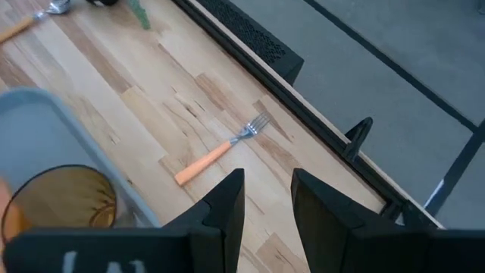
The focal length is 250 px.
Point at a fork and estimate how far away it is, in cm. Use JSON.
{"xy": [255, 125], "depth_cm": 46.2}
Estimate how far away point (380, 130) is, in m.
1.507
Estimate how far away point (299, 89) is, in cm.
155.8
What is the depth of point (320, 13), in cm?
187.3
